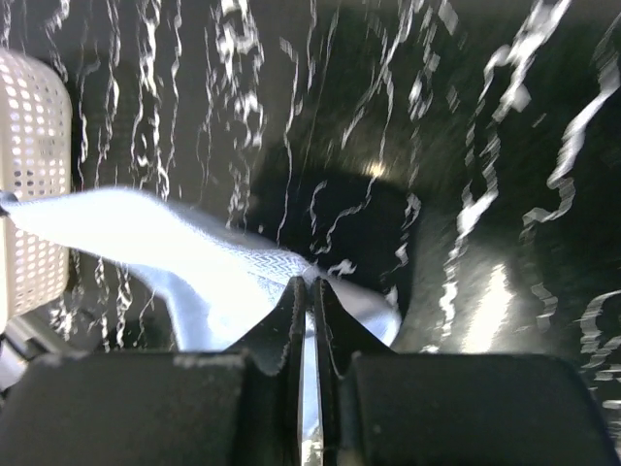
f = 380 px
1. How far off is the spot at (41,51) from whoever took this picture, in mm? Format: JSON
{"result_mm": 454}
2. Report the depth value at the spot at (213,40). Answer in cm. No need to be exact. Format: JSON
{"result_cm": 32}
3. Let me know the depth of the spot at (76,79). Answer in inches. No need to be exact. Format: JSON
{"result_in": 17}
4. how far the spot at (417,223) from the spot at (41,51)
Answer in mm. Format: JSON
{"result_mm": 495}
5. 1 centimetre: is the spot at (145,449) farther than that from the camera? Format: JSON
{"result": true}
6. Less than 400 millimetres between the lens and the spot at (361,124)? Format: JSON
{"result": true}
